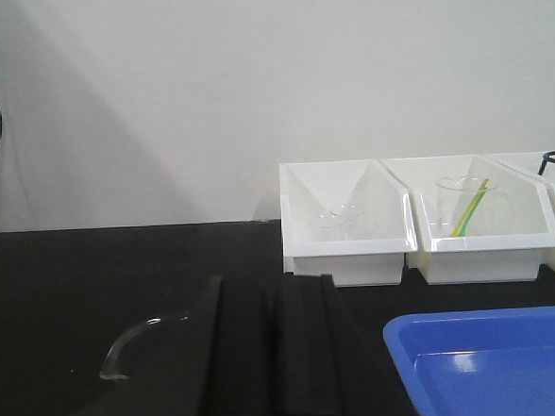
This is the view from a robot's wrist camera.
distance camera to the surface at (123, 374): 43 centimeters.
lens-to-surface at (60, 82) distance: 75 centimeters.
the surface at (60, 82)–the surface at (287, 167) distance: 40 centimeters.
the surface at (379, 359) depth from viewpoint: 43 centimeters.
the surface at (74, 335) vs the surface at (11, 94) nearer: The surface at (74, 335).
the surface at (287, 167) distance to camera: 73 centimeters.
